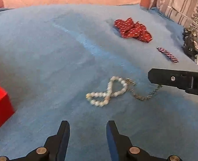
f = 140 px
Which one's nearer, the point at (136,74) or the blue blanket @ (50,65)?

The blue blanket @ (50,65)

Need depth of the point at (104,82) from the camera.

Approx. 19.9 cm

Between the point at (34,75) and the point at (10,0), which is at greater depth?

The point at (10,0)

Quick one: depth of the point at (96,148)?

Approx. 13.0 cm

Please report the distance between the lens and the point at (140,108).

Approx. 18.0 cm

